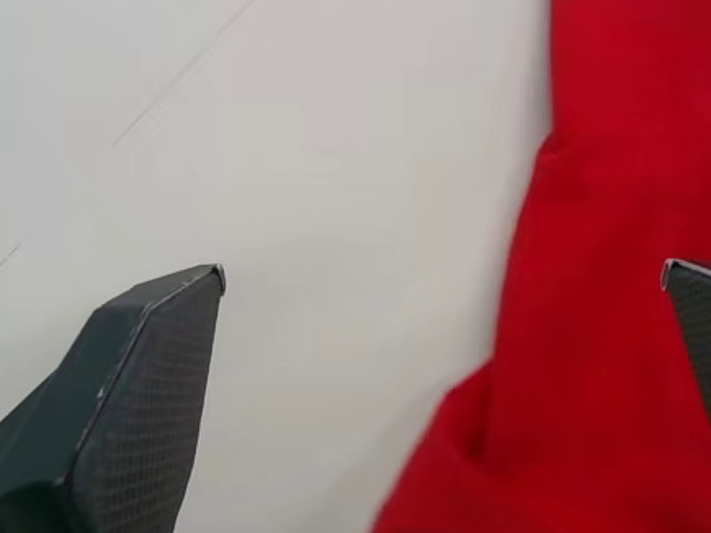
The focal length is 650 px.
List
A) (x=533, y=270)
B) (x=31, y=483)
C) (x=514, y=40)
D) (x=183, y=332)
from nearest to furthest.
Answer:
(x=31, y=483) < (x=183, y=332) < (x=533, y=270) < (x=514, y=40)

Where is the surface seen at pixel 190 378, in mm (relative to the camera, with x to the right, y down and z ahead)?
(-21, 14, 85)

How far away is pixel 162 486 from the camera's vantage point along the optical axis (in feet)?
0.244

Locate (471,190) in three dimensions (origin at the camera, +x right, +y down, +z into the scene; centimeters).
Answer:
(3.6, -2.3, 19.5)

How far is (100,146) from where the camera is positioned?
24.1 cm

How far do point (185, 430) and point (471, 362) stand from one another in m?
0.089

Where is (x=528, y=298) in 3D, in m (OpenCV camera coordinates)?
(0.044, 0.008, 0.164)

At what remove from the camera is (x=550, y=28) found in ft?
0.785

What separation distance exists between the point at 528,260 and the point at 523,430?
5.0 cm

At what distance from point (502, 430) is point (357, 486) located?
1.33 inches

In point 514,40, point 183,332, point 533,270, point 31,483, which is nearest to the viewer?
point 31,483

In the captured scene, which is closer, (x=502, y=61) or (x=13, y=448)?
(x=13, y=448)

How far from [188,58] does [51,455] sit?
23.6cm

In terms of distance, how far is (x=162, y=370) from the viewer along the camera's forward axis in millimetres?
74

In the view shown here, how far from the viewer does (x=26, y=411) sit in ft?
0.209

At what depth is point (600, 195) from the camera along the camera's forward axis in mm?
184

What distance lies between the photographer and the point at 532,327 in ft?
0.520

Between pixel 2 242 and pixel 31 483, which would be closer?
pixel 31 483

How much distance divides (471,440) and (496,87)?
131mm

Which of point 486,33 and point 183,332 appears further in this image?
point 486,33

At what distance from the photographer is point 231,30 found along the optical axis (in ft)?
0.897

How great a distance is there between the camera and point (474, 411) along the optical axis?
148 millimetres
